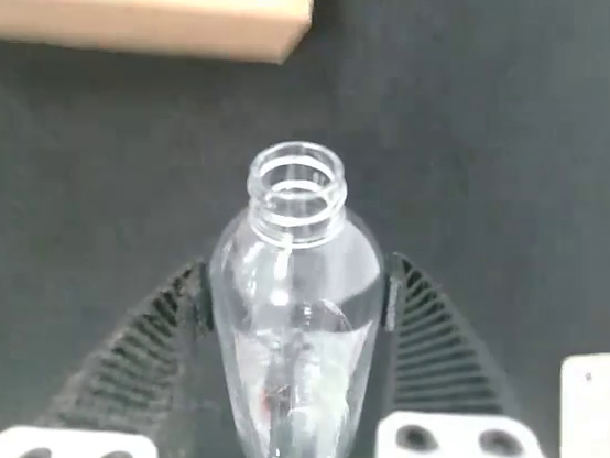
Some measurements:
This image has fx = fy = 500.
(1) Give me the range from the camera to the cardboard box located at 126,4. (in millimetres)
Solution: Somewhere near 185 millimetres.
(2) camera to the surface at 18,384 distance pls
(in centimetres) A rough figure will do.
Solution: Approximately 22 centimetres.
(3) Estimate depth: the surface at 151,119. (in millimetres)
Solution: It's roughly 228 millimetres from the lens.
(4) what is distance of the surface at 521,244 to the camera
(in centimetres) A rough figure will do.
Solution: I'd estimate 28 centimetres.
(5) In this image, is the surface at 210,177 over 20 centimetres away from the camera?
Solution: yes
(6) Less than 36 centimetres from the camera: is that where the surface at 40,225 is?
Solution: yes
